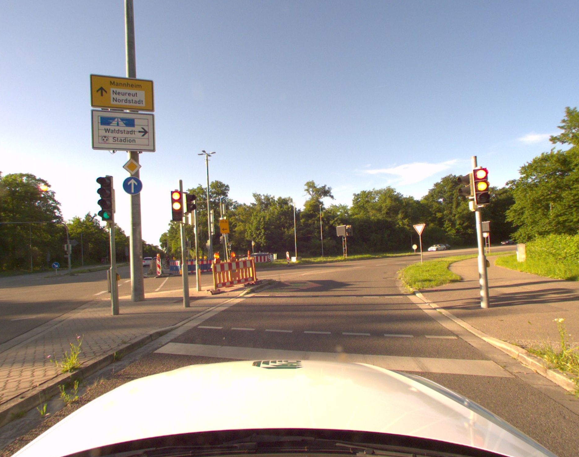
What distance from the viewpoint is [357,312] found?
7173mm

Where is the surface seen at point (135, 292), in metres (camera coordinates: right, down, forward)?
(-6.26, 2.58, 11.62)

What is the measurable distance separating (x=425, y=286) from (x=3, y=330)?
1169 cm

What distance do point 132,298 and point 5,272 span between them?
209 feet

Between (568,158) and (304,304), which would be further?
(568,158)

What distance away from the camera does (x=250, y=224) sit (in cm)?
5743

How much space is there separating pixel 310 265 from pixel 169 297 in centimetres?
1789

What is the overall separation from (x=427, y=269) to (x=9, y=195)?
226ft

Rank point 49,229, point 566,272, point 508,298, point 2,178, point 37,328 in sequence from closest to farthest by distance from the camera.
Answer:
1. point 37,328
2. point 508,298
3. point 566,272
4. point 2,178
5. point 49,229

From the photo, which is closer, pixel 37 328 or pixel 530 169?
pixel 37 328

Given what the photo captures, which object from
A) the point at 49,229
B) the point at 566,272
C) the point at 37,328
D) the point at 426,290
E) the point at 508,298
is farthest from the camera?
the point at 49,229

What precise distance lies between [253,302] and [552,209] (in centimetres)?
2485

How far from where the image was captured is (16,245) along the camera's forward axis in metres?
54.0

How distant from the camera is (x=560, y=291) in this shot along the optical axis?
26.2 feet

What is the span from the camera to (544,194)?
77.1 feet

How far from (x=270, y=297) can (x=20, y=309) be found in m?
7.78

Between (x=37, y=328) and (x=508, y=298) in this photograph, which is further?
(x=508, y=298)

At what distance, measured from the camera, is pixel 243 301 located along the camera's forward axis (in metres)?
8.54

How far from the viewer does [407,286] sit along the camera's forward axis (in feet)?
36.4

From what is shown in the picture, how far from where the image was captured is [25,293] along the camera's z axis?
43.0 ft

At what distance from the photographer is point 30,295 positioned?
12231mm

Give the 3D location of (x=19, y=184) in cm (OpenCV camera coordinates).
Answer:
(-5331, -849, 5638)

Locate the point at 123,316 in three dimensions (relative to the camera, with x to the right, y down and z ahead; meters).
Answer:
(-4.10, 2.13, 7.01)
